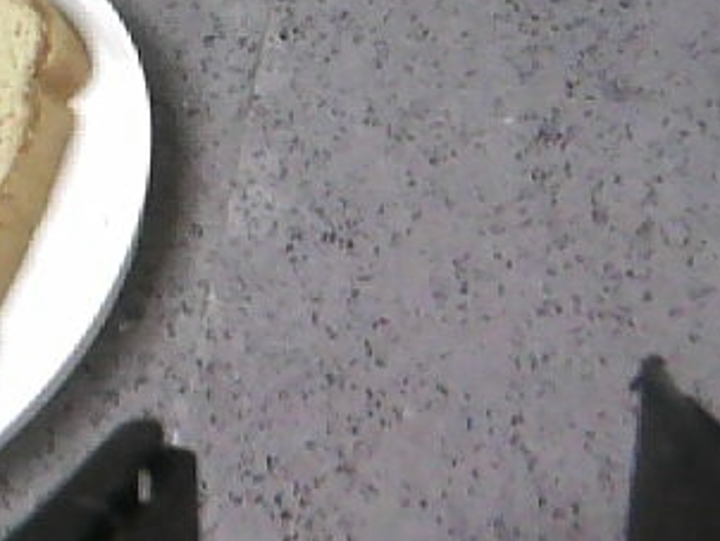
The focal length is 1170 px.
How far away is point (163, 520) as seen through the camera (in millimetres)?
105

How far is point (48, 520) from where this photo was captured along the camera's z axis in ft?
0.308

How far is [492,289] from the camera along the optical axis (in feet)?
0.955

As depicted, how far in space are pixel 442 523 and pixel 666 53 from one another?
13.7cm

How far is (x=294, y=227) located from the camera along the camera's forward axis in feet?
1.008

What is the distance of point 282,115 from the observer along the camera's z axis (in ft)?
1.057

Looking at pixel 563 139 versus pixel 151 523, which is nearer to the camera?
pixel 151 523

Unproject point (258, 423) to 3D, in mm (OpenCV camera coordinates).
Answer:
(-24, 36, 287)

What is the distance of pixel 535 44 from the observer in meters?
0.319

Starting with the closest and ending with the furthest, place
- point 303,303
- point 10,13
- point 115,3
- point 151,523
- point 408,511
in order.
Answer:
point 151,523 < point 408,511 < point 303,303 < point 10,13 < point 115,3

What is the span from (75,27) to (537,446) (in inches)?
6.71

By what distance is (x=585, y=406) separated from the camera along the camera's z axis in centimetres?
27.6

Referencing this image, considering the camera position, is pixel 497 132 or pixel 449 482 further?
pixel 497 132

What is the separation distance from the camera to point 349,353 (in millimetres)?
291

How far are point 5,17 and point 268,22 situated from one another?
0.072 meters

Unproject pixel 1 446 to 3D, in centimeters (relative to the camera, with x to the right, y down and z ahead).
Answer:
(-8.8, 4.3, 29.5)

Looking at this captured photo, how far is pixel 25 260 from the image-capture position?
308 millimetres

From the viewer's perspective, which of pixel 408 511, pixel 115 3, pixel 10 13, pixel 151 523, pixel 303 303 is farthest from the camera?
pixel 115 3

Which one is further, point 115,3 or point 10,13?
point 115,3

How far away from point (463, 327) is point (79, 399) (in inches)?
3.82

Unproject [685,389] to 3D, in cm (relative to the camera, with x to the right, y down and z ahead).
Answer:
(7.5, 2.7, 27.3)

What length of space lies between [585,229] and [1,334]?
0.148 metres

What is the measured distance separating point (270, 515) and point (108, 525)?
189 mm
